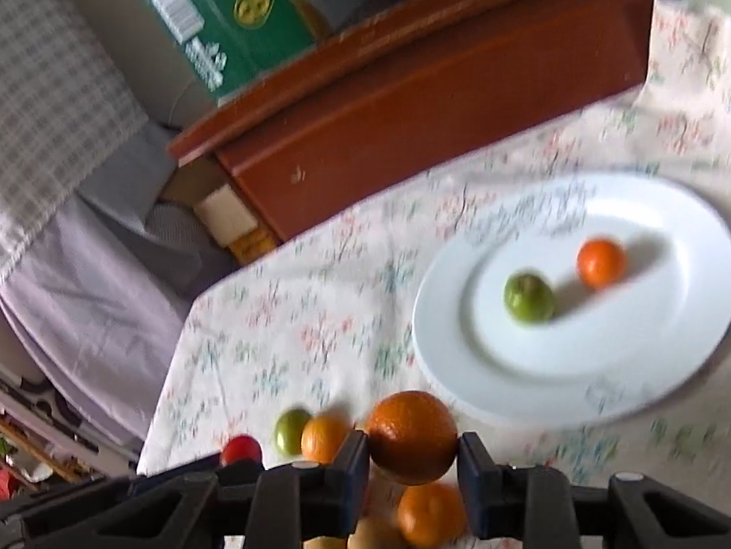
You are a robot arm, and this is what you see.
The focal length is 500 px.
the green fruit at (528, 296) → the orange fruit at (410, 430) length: 14.7 centimetres
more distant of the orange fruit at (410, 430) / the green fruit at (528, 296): the green fruit
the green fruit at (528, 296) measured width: 2.8 centimetres
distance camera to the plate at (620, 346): 24.4 centimetres
